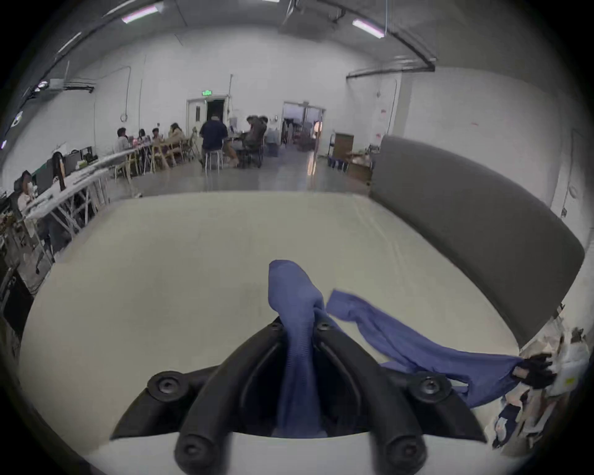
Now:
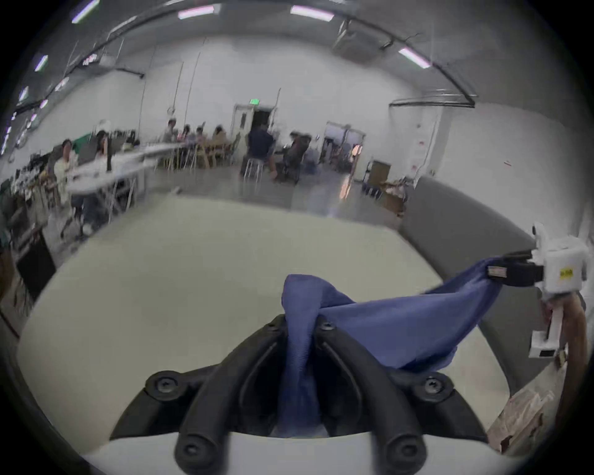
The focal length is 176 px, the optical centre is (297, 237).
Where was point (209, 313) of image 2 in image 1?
[167, 314]
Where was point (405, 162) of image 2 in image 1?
[368, 131]
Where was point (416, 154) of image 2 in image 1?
[379, 122]
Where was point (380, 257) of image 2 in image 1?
[351, 223]
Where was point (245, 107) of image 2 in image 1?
[198, 100]
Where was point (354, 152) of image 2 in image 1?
[315, 129]
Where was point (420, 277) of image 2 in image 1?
[398, 237]
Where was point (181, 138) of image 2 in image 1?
[136, 143]
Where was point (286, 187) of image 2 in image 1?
[250, 173]
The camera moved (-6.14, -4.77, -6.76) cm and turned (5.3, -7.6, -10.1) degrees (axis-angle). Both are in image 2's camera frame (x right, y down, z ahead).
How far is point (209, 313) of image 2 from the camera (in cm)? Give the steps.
Match in image 1: (167, 314)
Lens distortion: too large to triangulate
Depth ≈ 43.5 cm
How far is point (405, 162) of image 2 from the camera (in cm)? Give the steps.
Match in image 1: (368, 131)
Lens distortion: too large to triangulate
Depth ≈ 670.1 cm
